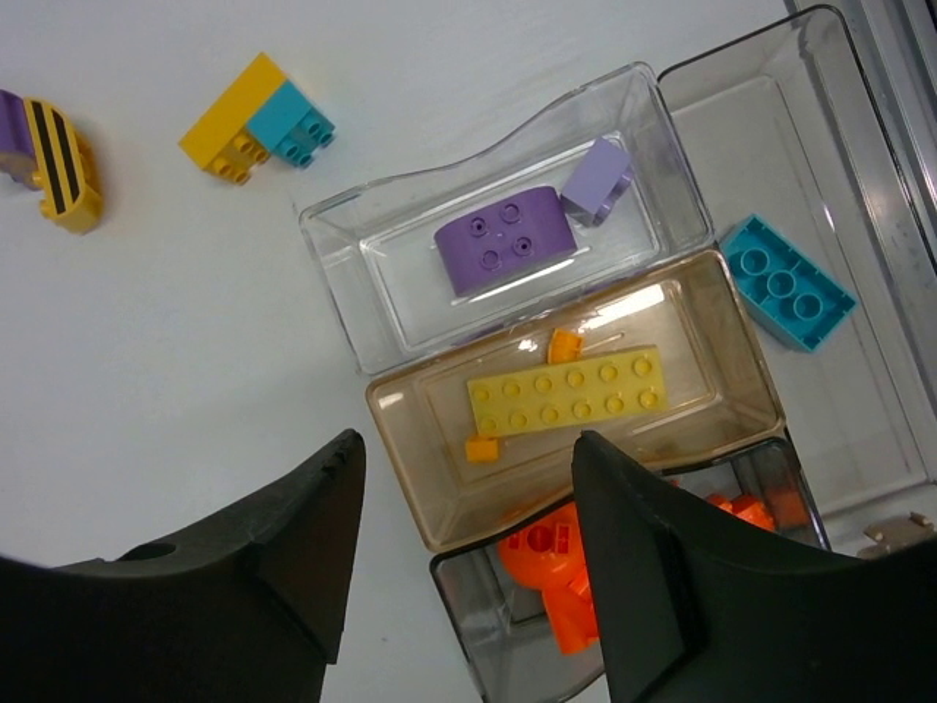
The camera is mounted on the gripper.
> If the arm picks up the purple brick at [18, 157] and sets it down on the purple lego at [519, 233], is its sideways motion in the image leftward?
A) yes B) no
B) no
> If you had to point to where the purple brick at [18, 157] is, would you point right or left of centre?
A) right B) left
B) left
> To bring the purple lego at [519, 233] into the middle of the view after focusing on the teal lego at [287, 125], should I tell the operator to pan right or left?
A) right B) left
A) right
